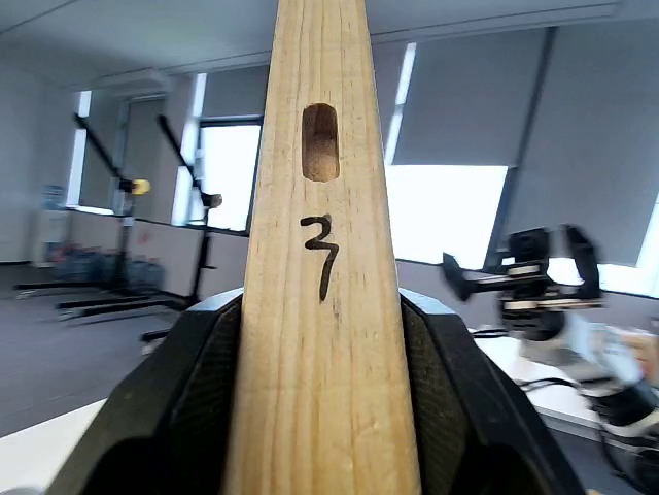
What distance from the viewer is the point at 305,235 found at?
8.6cm

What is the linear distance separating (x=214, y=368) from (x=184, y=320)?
14 mm

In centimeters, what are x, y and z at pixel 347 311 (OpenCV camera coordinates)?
(0.5, 1.0, 7.7)

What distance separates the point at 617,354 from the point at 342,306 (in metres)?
0.423

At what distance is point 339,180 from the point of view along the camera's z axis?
9.2 cm

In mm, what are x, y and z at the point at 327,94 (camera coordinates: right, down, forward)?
(0, -58, 104)

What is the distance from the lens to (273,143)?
96mm

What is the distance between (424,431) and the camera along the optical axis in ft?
0.219

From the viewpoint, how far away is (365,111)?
0.332 ft

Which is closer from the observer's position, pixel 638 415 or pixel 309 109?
pixel 309 109

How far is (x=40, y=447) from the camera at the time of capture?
38.9cm

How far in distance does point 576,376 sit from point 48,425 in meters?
0.678

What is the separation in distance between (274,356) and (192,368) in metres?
0.020

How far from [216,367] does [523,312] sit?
33.3cm

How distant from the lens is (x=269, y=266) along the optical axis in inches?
3.27

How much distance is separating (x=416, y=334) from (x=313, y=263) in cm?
3.2

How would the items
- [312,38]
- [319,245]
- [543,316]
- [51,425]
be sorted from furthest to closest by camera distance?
[51,425], [543,316], [312,38], [319,245]

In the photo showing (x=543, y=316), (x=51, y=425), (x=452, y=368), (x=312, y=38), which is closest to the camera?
(x=452, y=368)

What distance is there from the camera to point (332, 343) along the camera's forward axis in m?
0.074

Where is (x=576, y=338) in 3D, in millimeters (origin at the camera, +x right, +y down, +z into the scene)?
(254, 71, 322)

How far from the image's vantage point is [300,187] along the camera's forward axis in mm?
91

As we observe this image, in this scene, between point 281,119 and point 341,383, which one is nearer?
point 341,383

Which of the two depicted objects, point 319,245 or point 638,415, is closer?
point 319,245
